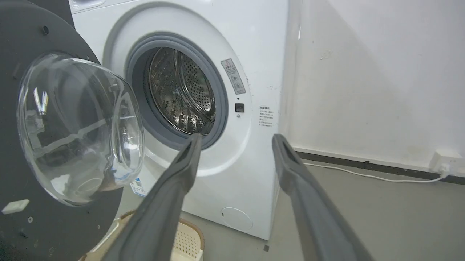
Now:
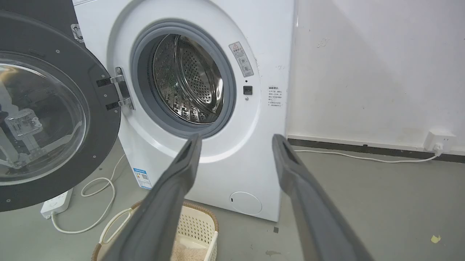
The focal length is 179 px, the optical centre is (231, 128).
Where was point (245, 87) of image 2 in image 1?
[236, 104]
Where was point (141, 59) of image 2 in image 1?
[136, 69]
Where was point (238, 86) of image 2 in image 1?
[230, 103]
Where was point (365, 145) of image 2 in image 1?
[367, 161]
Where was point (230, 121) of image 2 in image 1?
[222, 137]
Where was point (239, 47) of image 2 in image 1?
[231, 64]
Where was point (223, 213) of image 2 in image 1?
[213, 228]
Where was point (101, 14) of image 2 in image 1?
[97, 24]
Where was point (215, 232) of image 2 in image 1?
[200, 251]
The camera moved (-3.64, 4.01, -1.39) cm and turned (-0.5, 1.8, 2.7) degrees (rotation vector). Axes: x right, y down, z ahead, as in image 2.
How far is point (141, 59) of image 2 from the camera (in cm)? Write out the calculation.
Same point in image 1: (136, 69)
Lens distortion: small
Corrected for the turn = (136, 69) rotated by (0.5, -1.8, -2.7) degrees = (126, 71)
Parallax in x = 126 − 141 = -15 px
Pixels from centre = 126 − 231 = -105 px
Depth = (focal length × move right − pixels from centre × move ahead) ÷ parallax = (179 × (-3.64) − (-105) × (-1.39)) ÷ (-15) = (-651.56 − 145.95) ÷ (-15) = -797.51 ÷ (-15) = 53.2 cm
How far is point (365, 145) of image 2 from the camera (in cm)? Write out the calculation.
Same point in image 1: (367, 161)
Lens distortion: small
Corrected for the turn = (367, 161) rotated by (0.5, -1.8, -2.7) degrees = (359, 152)
Parallax in y = 152 − 145 = 7 px, too small to triangulate
Depth by eye ≈ 90.6 cm
